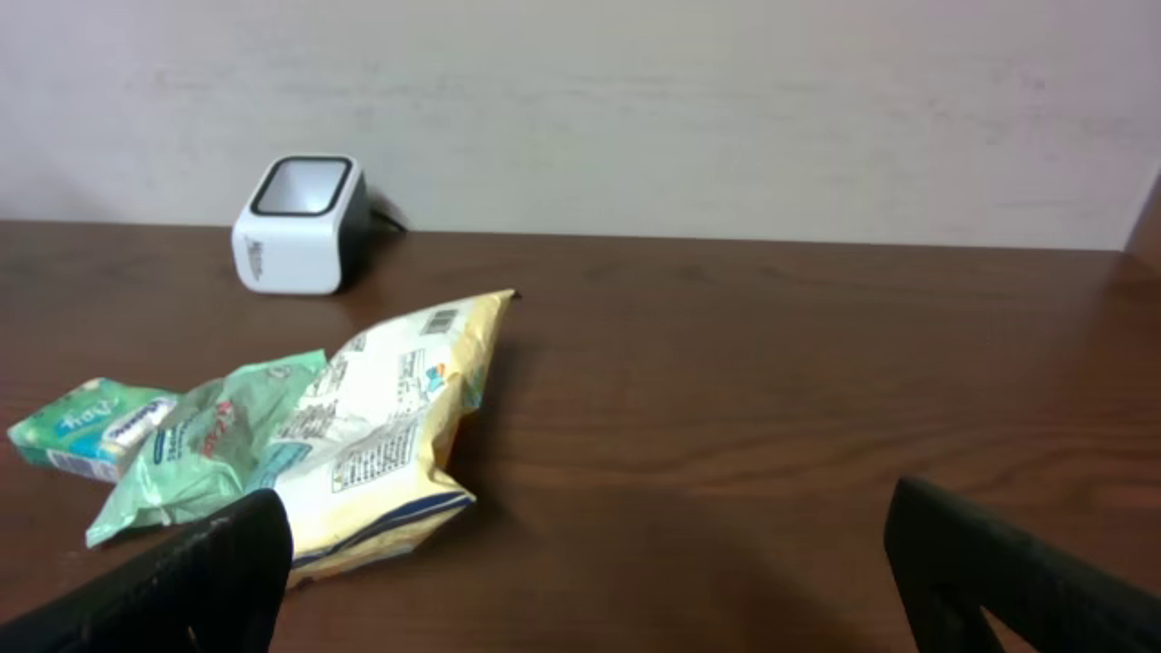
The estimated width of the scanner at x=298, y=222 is 11.3 centimetres.
